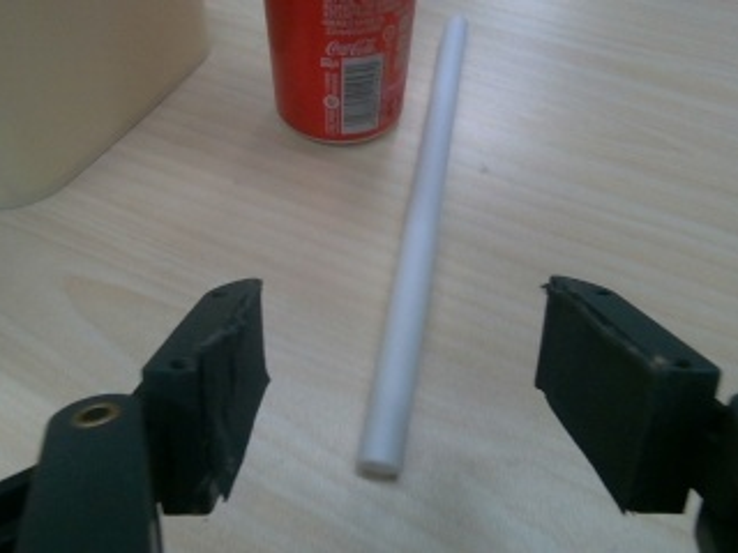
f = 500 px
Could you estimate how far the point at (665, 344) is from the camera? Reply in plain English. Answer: From where the picture was taken, the point at (665, 344) is about 7cm away.
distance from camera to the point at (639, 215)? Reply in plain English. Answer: The camera sees the point at (639, 215) at a depth of 21cm.
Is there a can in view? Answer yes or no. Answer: Yes.
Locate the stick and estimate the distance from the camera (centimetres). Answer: (416, 243), 19cm
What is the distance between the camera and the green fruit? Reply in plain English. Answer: I don't see any green fruit in this image.
